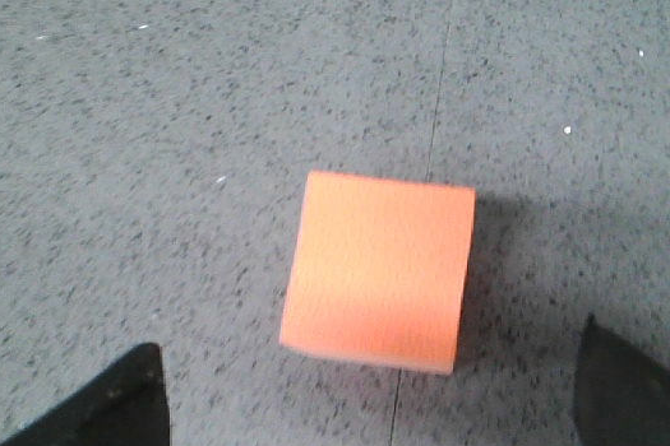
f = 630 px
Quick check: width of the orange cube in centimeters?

5.8 centimetres.

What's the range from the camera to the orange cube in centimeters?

21.6 centimetres.

